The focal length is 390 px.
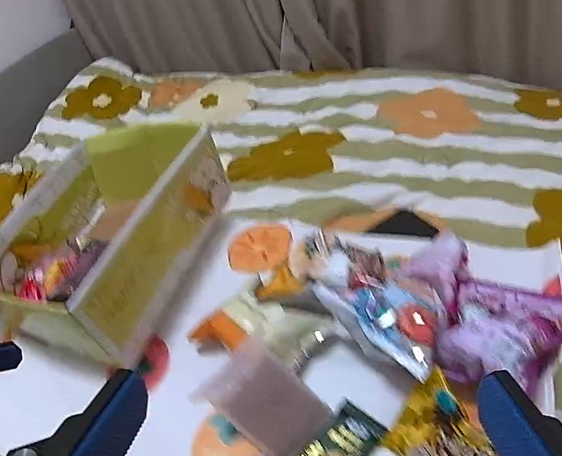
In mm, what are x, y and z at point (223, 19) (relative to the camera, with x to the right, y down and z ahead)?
(-242, -841, 1405)

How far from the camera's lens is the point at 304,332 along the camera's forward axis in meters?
0.351

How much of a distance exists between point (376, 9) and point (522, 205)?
928 mm

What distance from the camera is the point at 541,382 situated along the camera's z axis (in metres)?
0.242

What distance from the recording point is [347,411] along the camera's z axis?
31.4 cm

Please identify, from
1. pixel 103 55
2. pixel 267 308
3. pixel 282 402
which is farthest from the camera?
pixel 103 55

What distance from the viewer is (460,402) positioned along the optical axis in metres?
0.246

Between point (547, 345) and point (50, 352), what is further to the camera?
point (50, 352)

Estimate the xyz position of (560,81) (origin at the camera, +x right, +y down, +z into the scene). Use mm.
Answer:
(968, -553, 1059)

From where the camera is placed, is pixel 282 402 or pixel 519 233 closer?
pixel 282 402

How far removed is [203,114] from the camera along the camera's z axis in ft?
3.968

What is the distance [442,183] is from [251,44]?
1.037 metres

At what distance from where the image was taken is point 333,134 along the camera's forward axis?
973 millimetres

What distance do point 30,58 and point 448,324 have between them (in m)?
1.715

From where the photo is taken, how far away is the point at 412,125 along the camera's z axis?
0.950 meters

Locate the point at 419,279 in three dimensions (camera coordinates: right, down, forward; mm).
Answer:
(130, 47, 350)

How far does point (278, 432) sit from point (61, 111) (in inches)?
53.32

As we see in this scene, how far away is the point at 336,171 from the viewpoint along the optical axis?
861mm

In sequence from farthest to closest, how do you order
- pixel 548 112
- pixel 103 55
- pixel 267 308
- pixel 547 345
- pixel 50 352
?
pixel 103 55 > pixel 548 112 > pixel 50 352 > pixel 267 308 > pixel 547 345

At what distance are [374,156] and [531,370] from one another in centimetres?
70.0

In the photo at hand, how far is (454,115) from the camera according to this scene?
94.8 cm

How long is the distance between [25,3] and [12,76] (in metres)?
0.371

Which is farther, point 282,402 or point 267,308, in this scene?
point 267,308
